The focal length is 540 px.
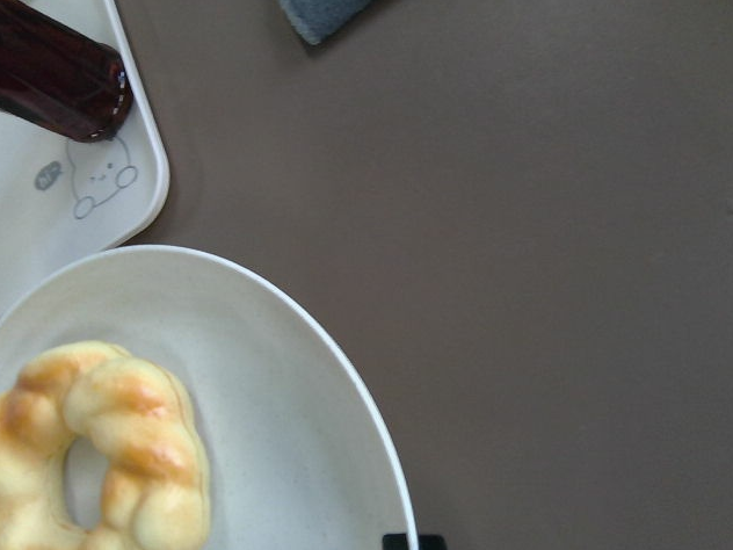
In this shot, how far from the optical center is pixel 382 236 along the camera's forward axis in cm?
26.2

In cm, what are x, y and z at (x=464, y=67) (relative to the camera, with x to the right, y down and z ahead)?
(4.6, -9.7, 25.1)

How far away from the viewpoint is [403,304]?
10.06 inches

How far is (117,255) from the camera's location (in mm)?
181

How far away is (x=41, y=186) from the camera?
0.364 m

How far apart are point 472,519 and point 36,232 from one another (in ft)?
1.077

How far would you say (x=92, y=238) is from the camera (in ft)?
1.119

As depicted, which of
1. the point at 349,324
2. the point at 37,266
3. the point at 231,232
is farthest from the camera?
the point at 37,266

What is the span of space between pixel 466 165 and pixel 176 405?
0.161 metres

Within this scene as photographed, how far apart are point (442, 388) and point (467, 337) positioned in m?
0.026

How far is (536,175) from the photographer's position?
235 millimetres

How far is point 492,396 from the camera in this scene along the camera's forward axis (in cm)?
23.6

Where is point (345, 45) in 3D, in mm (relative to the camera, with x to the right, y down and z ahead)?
(-11, -119, 278)

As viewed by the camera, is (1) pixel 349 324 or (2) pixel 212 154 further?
(2) pixel 212 154

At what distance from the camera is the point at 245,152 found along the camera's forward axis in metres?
0.299

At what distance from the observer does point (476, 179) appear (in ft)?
0.808

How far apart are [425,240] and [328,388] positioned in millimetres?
107

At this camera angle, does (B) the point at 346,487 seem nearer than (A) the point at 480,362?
Yes

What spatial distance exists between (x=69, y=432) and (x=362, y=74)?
0.674 feet

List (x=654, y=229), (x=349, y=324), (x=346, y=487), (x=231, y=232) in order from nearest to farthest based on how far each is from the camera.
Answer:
(x=346, y=487)
(x=654, y=229)
(x=349, y=324)
(x=231, y=232)

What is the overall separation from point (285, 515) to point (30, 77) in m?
0.269

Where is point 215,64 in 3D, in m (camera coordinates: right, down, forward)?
(-0.088, -0.123, 0.312)
